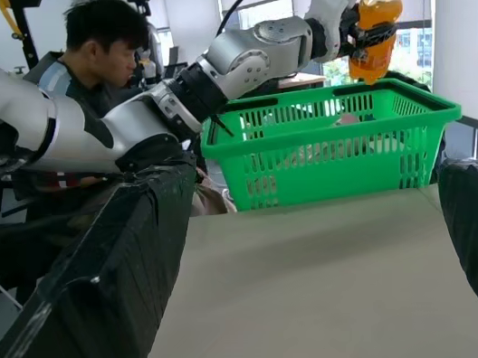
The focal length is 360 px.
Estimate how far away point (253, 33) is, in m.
0.365
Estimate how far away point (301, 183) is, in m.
0.554
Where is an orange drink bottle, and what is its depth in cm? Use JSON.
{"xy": [377, 60], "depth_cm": 51.3}
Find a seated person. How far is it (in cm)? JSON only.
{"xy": [100, 48], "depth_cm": 92.0}
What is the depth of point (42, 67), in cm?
90.7
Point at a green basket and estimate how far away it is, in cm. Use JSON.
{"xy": [329, 150], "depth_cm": 52.8}
